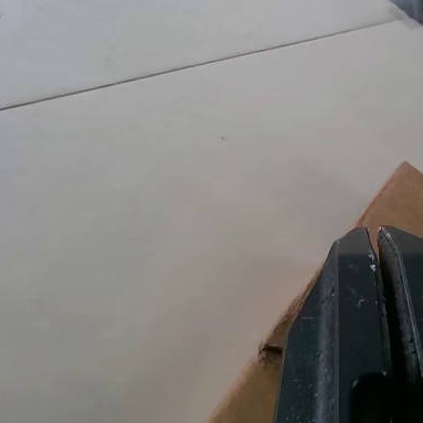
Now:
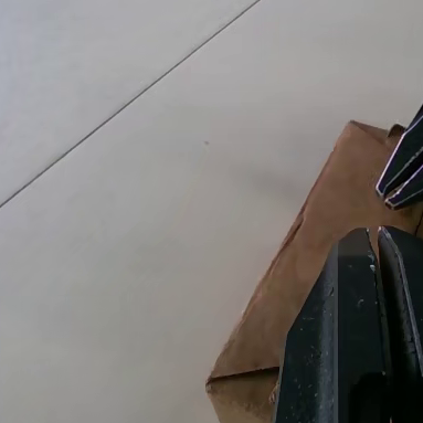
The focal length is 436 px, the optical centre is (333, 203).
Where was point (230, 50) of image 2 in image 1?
[275, 69]
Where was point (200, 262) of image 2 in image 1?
[205, 244]
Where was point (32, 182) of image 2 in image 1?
[49, 102]
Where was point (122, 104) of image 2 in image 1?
[161, 71]
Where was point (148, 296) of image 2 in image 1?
[142, 258]
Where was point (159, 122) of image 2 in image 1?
[194, 101]
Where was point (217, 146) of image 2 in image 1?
[245, 144]
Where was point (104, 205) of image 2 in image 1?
[117, 154]
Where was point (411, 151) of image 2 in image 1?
moved
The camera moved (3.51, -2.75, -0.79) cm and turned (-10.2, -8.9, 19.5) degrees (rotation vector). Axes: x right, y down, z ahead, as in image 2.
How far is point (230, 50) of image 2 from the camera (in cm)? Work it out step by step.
Match in image 1: (275, 69)
Lens distortion: small
Without the rotation = (275, 69) rotated by (10.2, 8.9, -19.5) degrees = (283, 1)
Disparity in x = 283 - 230 = 53 px
Pixels from centre = 283 - 333 = -50 px
Depth = (focal length × move right - pixels from centre × move ahead) / disparity = (436 × 3.51 - (-50) × (-0.79)) / 53 = (1530.36 - 39.5) / 53 = 1490.86 / 53 = 28.1 cm
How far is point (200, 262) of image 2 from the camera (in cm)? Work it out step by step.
Match in image 1: (205, 244)
Lens distortion: small
Without the rotation = (205, 244) rotated by (10.2, 8.9, -19.5) degrees = (283, 195)
Disparity in x = 283 - 200 = 83 px
Pixels from centre = 283 - 333 = -50 px
Depth = (focal length × move right - pixels from centre × move ahead) / disparity = (436 × 3.51 - (-50) × (-0.79)) / 83 = (1530.36 - 39.5) / 83 = 1490.86 / 83 = 18.0 cm
